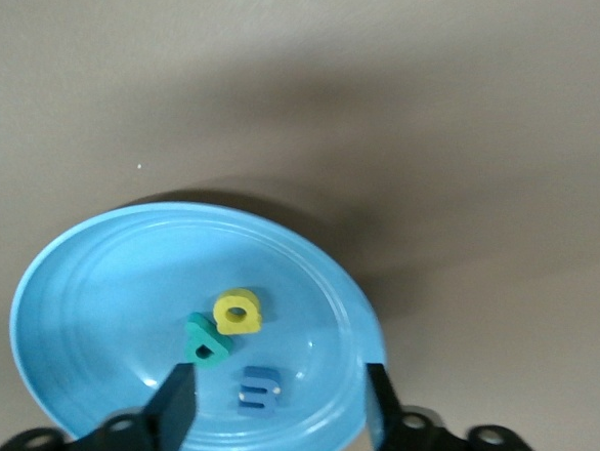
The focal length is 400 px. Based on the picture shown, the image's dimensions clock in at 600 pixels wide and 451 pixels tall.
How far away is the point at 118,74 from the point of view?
6.89 inches

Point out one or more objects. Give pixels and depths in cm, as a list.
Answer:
- blue plate (88,288): 21.3 cm

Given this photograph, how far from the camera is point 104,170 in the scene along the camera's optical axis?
0.633 feet

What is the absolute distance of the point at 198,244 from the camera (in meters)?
0.201

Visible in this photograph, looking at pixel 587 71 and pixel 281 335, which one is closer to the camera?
pixel 587 71

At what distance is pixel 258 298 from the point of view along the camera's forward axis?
0.216 m

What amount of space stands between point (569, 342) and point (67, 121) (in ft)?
0.975

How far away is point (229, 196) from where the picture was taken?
19.7 centimetres

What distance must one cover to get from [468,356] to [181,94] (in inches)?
8.48

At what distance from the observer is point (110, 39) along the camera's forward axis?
16.9 cm

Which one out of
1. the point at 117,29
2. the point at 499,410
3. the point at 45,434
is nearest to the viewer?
the point at 45,434

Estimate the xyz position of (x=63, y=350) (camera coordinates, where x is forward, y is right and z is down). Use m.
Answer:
(0.225, -0.134, 0.071)

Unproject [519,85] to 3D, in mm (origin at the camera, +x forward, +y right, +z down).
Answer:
(173, 97, -62)

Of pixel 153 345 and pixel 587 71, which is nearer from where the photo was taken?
pixel 587 71

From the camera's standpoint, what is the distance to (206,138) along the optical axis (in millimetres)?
186

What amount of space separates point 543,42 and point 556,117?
3.4 cm

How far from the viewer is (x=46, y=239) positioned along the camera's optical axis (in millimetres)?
210

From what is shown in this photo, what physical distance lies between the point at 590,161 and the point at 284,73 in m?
0.151
